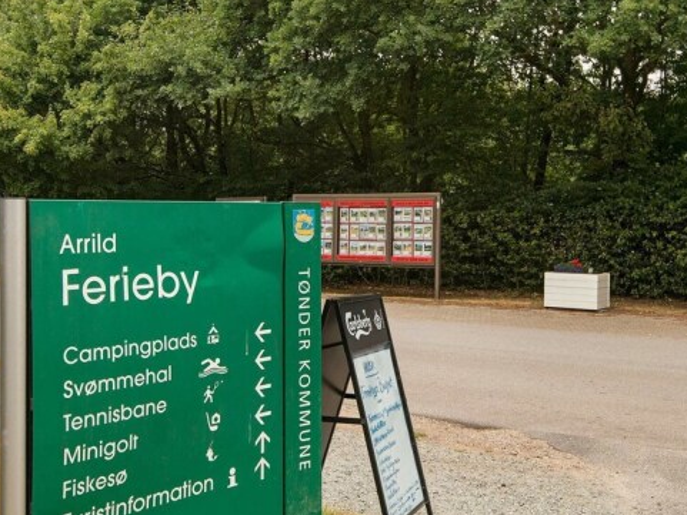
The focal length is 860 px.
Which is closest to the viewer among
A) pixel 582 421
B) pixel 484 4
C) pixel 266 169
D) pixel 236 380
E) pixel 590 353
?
pixel 236 380

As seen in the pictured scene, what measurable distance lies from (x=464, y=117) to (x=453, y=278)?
404cm

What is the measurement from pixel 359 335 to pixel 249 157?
71.0 ft

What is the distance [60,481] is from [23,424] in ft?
0.71

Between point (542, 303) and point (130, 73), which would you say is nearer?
point (542, 303)

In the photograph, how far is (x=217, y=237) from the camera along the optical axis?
121 inches

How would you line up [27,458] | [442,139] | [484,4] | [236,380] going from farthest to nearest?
[442,139] → [484,4] → [236,380] → [27,458]

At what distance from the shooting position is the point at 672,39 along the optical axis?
48.1 ft

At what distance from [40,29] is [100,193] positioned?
495 cm

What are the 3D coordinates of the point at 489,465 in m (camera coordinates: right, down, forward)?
(1.01, 1.45, 5.93)

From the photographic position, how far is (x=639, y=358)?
1077cm

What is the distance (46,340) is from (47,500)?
18.7 inches

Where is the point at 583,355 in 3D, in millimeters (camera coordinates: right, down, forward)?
(3119, 1281, 11021)

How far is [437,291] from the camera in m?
18.5

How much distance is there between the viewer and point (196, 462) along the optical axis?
2.98m

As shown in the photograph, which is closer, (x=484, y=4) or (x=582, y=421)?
(x=582, y=421)

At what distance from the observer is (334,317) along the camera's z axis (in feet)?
13.0

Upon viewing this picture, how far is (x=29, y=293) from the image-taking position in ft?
8.31

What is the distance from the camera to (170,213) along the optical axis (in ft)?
9.59

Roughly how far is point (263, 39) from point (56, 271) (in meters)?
18.7

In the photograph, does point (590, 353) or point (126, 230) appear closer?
point (126, 230)

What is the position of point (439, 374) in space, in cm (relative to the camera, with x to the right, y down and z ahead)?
(110, 134, 979)

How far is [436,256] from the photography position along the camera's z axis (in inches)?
730
